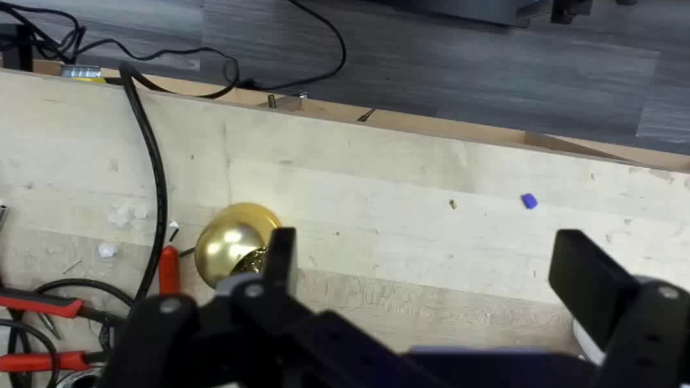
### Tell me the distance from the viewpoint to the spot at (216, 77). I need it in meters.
Close to 1.296 m.

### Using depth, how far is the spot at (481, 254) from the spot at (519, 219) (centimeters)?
Straight line: 4.6 cm.

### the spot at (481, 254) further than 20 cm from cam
yes

